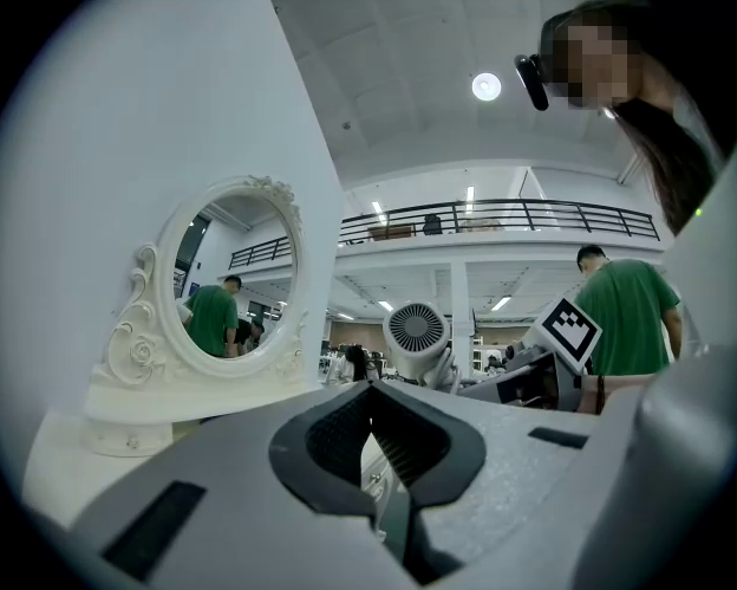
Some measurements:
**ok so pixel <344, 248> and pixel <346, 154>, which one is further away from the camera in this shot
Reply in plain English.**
Pixel <346, 154>, by depth.

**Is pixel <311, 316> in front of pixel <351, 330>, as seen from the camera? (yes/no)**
yes

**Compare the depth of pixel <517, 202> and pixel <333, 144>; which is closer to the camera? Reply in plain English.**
Going with pixel <517, 202>.

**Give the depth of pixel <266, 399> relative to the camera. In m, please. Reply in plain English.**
Pixel <266, 399> sits about 0.47 m away.

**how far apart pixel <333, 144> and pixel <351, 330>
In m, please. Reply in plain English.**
5.66 m

